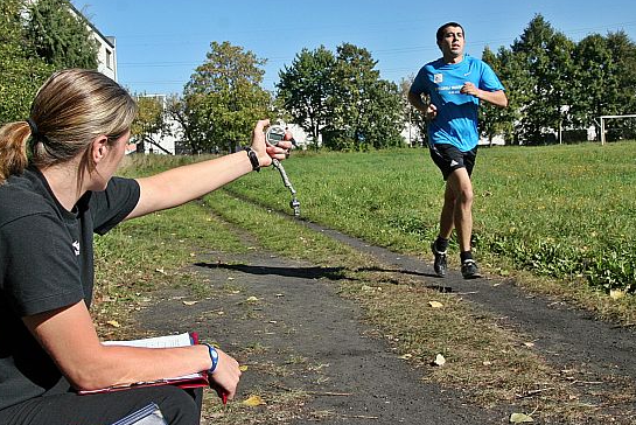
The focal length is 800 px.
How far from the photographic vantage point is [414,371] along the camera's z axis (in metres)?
4.69

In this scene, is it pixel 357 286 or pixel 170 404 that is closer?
pixel 170 404

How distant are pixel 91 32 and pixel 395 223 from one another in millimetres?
37544

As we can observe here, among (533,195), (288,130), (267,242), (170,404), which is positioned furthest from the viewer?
(533,195)

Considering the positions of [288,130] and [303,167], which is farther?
[303,167]

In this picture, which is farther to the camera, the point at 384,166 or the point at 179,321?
the point at 384,166

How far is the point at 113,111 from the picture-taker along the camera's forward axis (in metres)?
2.51

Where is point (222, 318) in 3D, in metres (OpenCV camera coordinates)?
(-0.76, 0.83, 6.33)

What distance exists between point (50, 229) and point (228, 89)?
248 feet

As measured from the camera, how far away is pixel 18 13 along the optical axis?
24.8 m

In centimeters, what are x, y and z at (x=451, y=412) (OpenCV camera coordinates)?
(66, 100, 399)

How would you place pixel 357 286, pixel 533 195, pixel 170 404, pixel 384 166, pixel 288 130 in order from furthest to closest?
pixel 384 166 → pixel 533 195 → pixel 357 286 → pixel 288 130 → pixel 170 404

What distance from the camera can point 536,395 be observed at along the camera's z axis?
417cm

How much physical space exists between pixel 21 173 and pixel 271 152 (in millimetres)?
1554

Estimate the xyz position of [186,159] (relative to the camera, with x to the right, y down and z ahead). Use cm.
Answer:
(-921, -371, 5612)

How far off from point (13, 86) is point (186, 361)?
11.8 m

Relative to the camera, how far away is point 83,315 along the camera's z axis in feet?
7.72

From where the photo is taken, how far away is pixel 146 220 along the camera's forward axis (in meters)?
16.1

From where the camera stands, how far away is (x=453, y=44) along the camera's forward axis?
25.8 ft

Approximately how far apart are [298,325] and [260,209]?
11.7 metres

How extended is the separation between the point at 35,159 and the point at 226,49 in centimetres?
7502

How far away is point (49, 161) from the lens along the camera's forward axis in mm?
2524

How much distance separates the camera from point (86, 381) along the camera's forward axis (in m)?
2.40
